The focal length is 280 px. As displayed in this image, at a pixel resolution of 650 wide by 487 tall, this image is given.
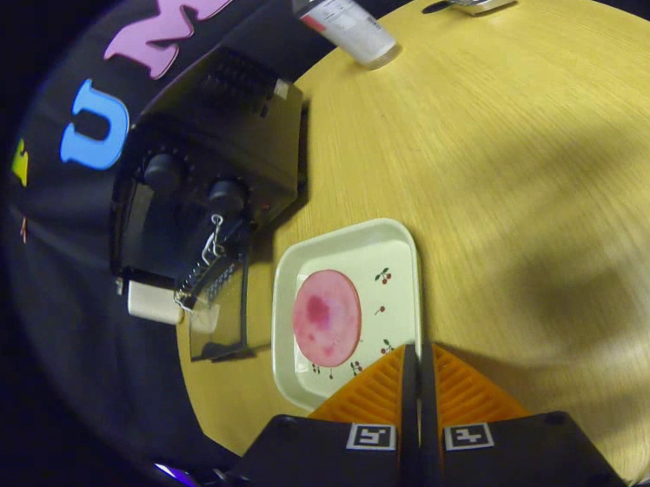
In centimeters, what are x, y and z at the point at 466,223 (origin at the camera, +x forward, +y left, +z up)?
(15.0, -8.1, 1.3)

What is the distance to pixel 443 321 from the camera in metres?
0.14

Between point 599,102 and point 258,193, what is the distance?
28.6 centimetres

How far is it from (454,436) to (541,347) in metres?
0.08

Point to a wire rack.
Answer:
[208, 273]

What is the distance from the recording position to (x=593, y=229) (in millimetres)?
91

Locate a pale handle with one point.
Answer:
[155, 300]

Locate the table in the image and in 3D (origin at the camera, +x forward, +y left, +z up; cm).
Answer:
[591, 174], at (9.5, -13.3, 4.2)

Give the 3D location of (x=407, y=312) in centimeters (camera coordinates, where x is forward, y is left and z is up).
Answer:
(16.2, -4.8, -4.9)

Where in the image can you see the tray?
(395, 246)

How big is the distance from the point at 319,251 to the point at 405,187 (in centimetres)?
9.0

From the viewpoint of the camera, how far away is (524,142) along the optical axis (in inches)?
5.12

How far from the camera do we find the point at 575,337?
0.09 m

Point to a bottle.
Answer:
(343, 22)

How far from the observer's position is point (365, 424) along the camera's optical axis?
0.07m

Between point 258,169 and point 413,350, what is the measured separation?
0.674ft

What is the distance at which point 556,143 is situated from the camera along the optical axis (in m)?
0.11

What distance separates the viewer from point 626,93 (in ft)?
0.24

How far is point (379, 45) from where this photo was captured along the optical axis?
0.26 metres

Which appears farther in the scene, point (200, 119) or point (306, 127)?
point (306, 127)

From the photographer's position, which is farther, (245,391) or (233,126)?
(245,391)

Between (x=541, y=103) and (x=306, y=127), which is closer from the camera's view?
(x=541, y=103)
